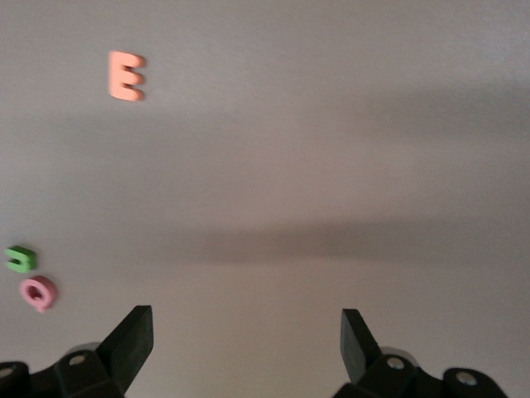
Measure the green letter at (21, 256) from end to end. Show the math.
Real size ≈ 2.7 cm
Edge pixels: (21, 246), (21, 273)
Size in the image = 273 - 246 = 27 px
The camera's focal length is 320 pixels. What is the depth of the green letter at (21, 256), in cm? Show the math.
Distance from the camera = focal length · real size / size in the image = 320 · 2.7 / 27 = 32.0 cm
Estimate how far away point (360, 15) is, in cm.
19.4
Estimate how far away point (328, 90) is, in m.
0.211
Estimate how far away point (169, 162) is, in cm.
25.0
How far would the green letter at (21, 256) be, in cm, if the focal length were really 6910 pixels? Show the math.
Distance from the camera = focal length · real size / size in the image = 6910 · 2.7 / 27 = 691.0 cm
